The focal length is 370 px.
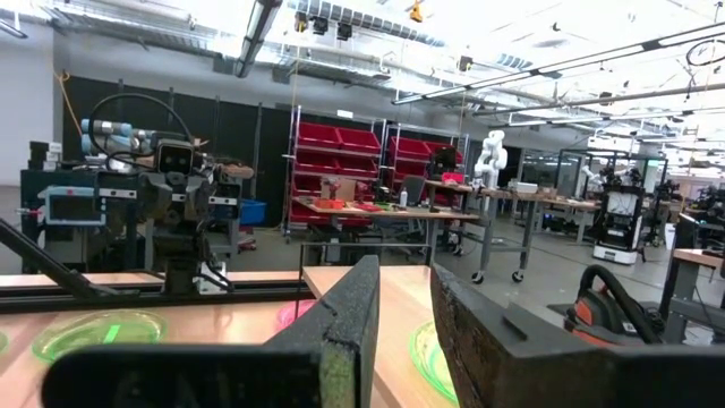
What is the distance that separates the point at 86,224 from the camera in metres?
2.185

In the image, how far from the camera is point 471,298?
0.255ft

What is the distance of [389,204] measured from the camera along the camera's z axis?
11.945 ft

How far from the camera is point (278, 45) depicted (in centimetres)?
469.4

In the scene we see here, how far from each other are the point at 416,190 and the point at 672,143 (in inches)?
157.85

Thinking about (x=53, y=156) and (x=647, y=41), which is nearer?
(x=53, y=156)

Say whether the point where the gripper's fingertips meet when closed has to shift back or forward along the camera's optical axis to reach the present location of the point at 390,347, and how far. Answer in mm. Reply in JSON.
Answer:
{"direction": "forward", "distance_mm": 189}

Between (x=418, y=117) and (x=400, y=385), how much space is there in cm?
542.4

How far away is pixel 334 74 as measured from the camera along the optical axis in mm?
5078

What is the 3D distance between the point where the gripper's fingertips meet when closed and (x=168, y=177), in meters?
0.506

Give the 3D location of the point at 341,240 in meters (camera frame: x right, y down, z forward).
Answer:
(-0.187, 0.288, 3.050)

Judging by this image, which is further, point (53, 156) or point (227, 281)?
point (53, 156)

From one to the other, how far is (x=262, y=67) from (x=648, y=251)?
598.0cm

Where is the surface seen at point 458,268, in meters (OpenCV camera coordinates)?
(0.973, 0.642, 3.803)

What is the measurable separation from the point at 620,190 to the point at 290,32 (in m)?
4.910

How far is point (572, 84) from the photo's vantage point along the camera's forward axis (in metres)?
5.179

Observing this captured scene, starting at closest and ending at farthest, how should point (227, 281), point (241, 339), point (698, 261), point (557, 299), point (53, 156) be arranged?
point (241, 339)
point (227, 281)
point (698, 261)
point (53, 156)
point (557, 299)

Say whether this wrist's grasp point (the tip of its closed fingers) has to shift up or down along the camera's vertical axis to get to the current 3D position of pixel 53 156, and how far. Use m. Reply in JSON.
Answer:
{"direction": "up", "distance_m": 0.316}

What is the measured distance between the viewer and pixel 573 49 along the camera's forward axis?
448.4cm

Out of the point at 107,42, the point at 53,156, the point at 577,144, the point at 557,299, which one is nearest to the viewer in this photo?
the point at 53,156

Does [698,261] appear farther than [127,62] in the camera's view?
No

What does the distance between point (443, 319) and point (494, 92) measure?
5.777 m

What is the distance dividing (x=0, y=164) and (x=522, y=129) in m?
6.600

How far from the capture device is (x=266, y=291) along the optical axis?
2.377ft

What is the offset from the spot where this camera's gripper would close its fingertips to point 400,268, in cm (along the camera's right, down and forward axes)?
(4.2, 7.1, 42.3)

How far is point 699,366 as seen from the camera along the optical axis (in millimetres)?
35

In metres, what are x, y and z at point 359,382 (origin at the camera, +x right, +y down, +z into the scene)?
(-0.001, 0.032, 0.066)
